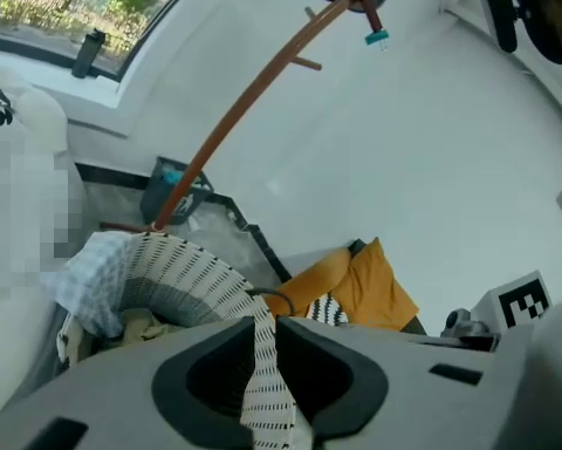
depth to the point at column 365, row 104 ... 41.0 inches
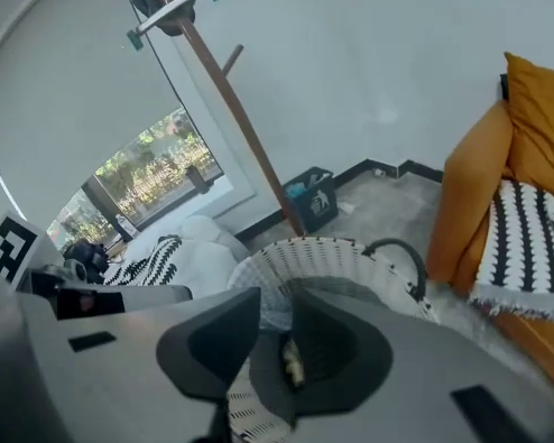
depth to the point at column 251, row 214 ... 40.9 inches
